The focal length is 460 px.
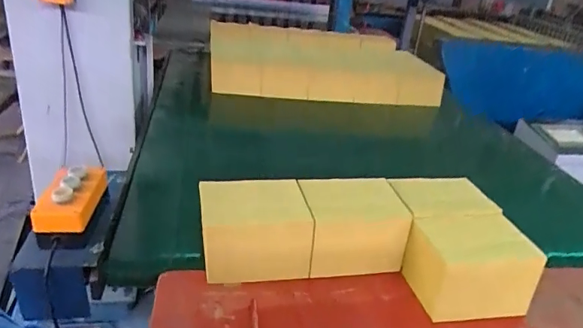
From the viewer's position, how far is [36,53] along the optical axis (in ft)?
3.676

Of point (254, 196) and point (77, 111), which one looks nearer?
point (254, 196)

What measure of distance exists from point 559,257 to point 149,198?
32.57 inches

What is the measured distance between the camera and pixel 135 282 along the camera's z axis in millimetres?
719

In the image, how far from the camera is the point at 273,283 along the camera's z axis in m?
0.708

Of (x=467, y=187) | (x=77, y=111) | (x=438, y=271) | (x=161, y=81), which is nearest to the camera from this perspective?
(x=438, y=271)

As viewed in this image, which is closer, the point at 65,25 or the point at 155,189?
the point at 155,189

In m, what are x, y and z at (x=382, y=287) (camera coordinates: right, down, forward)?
(0.143, 0.195, 0.732)

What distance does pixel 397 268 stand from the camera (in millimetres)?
772

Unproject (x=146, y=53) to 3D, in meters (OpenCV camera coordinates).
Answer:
(-0.369, -0.282, 1.184)

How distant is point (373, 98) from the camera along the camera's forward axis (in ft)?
6.050

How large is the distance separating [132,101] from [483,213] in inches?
35.13

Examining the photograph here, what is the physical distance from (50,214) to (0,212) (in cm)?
105.8

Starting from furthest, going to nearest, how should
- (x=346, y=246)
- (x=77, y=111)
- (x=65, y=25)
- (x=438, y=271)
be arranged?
(x=77, y=111), (x=65, y=25), (x=346, y=246), (x=438, y=271)

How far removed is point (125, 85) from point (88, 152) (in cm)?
22.0

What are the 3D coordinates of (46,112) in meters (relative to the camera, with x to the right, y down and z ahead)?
(-0.638, -0.134, 1.208)

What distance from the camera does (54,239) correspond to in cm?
68.2

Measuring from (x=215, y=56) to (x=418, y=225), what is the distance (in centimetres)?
159.7

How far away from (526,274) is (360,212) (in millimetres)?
259

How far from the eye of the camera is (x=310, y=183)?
2.543ft

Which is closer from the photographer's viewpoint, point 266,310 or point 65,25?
point 266,310

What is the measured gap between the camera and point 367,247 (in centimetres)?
74.2

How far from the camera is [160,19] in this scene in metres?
2.230
